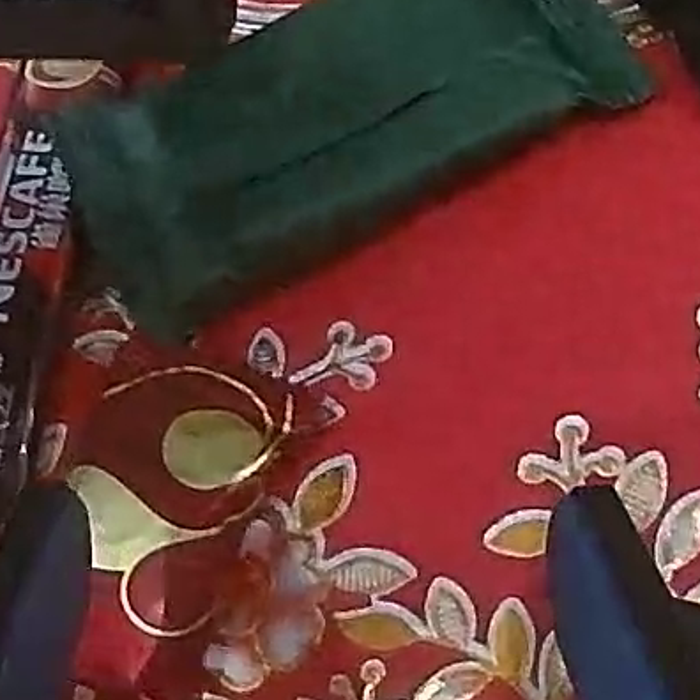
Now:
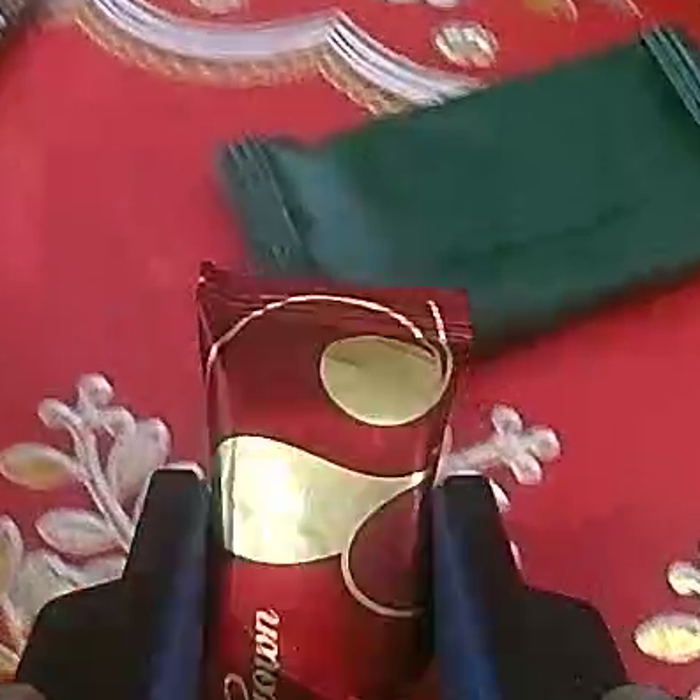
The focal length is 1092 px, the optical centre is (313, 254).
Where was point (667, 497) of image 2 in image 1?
[512, 386]
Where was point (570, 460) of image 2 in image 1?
[405, 361]
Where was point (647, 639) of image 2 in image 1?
[495, 539]
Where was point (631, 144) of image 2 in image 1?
[448, 26]
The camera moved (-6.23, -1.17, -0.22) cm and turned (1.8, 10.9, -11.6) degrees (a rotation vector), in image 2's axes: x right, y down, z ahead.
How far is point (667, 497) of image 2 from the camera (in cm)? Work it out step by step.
Match in image 1: (512, 386)
Lens distortion: too large to triangulate
Estimated depth: about 16.4 cm
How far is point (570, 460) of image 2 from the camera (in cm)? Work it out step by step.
Match in image 1: (405, 361)
Lens distortion: too large to triangulate
Estimated depth: about 16.8 cm
